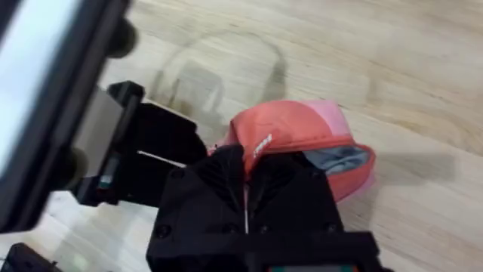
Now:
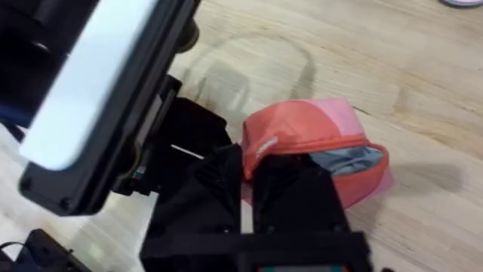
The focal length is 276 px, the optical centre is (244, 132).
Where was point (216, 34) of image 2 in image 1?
[186, 33]
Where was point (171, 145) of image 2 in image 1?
[139, 152]
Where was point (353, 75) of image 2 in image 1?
[324, 68]
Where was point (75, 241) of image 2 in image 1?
[58, 252]
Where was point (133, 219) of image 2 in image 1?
[116, 226]
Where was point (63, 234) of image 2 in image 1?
[45, 247]
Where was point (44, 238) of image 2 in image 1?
[26, 252]
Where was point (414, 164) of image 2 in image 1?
[387, 153]
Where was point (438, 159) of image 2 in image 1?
[409, 146]
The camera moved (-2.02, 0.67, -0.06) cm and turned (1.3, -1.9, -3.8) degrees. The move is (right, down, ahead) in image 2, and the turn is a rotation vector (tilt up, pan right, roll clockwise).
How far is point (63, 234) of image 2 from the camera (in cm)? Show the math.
Match in image 1: (45, 247)
Lens distortion: small
Corrected for the turn = (45, 247) rotated by (-1.3, 1.9, 3.8) degrees = (50, 239)
Shift in x = 50 - 63 = -13 px
Pixels from centre = 50 - 244 = -194 px
Depth = (focal length × move right - pixels from centre × move ahead) / shift = (276 × (-2.02) - (-194) × (-0.06)) / (-13) = (-557.52 - 11.64) / (-13) = -569.16 / (-13) = 43.8 cm
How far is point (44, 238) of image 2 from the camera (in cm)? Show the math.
Match in image 1: (26, 252)
Lens distortion: small
Corrected for the turn = (26, 252) rotated by (-1.3, 1.9, 3.8) degrees = (31, 242)
Shift in x = 31 - 44 = -13 px
Pixels from centre = 31 - 244 = -213 px
Depth = (focal length × move right - pixels from centre × move ahead) / shift = (276 × (-2.02) - (-213) × (-0.06)) / (-13) = (-557.52 - 12.78) / (-13) = -570.3 / (-13) = 43.9 cm
